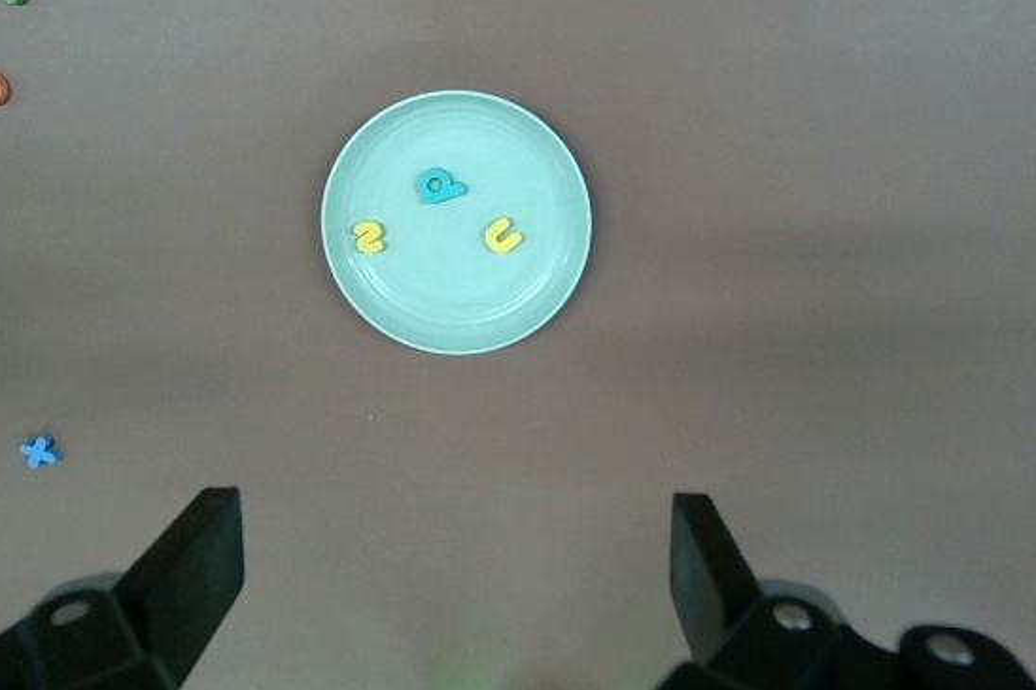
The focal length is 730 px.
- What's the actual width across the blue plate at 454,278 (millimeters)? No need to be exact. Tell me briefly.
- Close to 199 mm.
